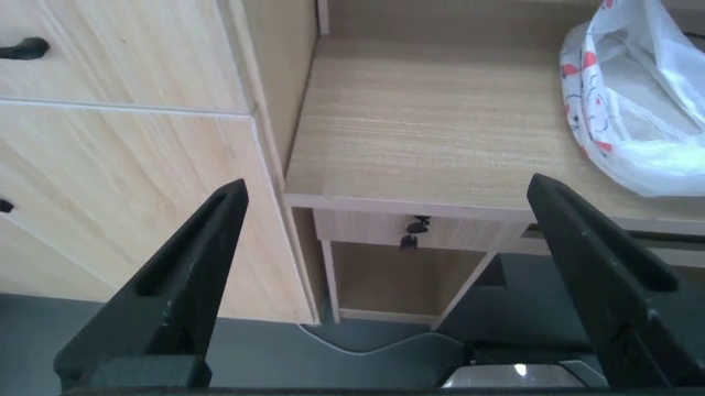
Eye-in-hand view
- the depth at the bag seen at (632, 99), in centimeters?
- 52.4 centimeters
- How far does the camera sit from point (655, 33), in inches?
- 20.1 inches
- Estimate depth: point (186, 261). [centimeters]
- 9.3 centimeters
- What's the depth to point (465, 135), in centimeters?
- 48.4 centimeters
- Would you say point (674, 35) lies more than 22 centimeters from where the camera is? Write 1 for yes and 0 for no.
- 1
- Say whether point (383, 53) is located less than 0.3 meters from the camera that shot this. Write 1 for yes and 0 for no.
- 0
